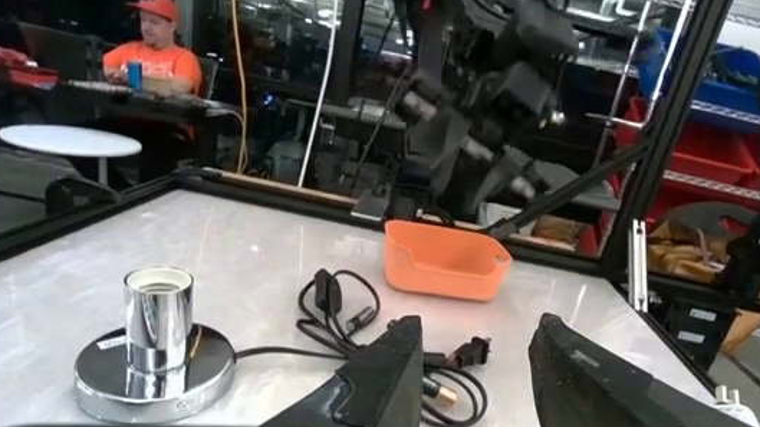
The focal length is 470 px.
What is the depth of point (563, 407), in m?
0.084
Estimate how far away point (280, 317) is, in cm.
44.2
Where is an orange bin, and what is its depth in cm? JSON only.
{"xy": [433, 249], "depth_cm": 64.8}
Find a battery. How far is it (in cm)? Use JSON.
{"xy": [135, 68], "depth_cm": 213.5}
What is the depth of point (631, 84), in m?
2.380
